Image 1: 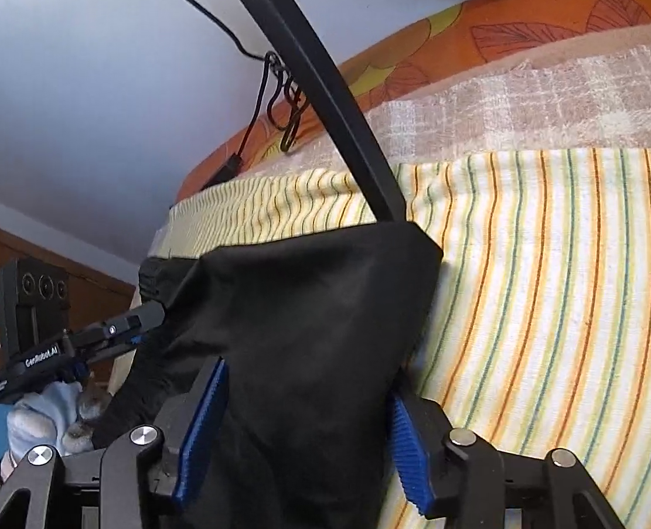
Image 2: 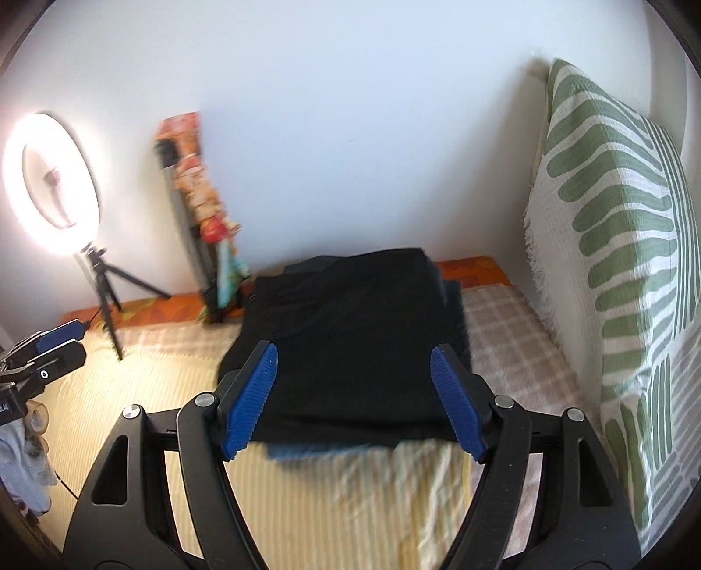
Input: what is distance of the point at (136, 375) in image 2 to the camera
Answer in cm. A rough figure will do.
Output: 33 cm
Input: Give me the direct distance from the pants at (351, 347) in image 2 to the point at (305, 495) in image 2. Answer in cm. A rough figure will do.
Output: 18 cm
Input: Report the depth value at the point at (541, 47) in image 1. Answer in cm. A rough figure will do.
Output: 12 cm
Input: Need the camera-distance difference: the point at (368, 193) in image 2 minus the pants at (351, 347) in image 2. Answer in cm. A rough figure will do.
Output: 12 cm
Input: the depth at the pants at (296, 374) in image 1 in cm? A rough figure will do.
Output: 13 cm
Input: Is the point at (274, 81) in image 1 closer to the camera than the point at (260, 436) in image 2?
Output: no
